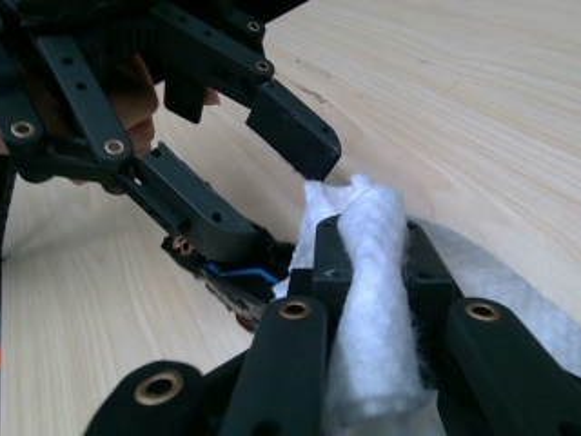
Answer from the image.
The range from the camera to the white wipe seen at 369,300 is 73 millimeters.
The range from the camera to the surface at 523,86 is 245 millimeters.
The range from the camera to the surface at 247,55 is 155 millimeters.
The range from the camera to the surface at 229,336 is 197 millimeters.
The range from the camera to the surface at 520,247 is 174 millimeters.
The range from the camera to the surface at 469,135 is 232 millimeters.
